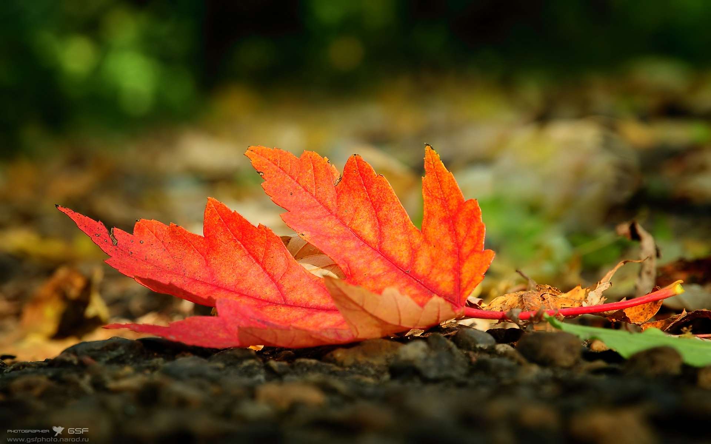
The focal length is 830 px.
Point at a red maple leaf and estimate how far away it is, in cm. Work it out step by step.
Pixel: (335, 230)
Edges: (113, 264), (676, 290)
Apparent size = √((676 - 113)² + (290 - 264)²) = 564 px
Physical size ≈ 10.5 cm
Distance = focal length · physical size / apparent size = 830 · 10.5 / 564 = 15.5 cm
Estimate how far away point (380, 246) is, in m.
0.156
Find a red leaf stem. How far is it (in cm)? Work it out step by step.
Pixel: (584, 310)
Edges: (466, 317), (682, 291)
Apparent size = √((682 - 466)² + (317 - 291)²) = 218 px
Physical size ≈ 4.0 cm
Distance = focal length · physical size / apparent size = 830 · 4.0 / 218 = 15.2 cm
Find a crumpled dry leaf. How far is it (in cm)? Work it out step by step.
Pixel: (554, 296)
Edges: (484, 309), (640, 261)
Apparent size = √((640 - 484)² + (309 - 261)²) = 163 px
Physical size ≈ 3.2 cm
Distance = focal length · physical size / apparent size = 830 · 3.2 / 163 = 16.3 cm
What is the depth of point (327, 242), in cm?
15.5
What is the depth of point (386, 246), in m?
0.156
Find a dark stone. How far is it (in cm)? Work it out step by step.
Pixel: (106, 350)
Edges: (57, 356), (145, 350)
Apparent size = √((145 - 57)² + (356 - 350)²) = 88 px
Physical size ≈ 1.6 cm
Distance = focal length · physical size / apparent size = 830 · 1.6 / 88 = 15.1 cm
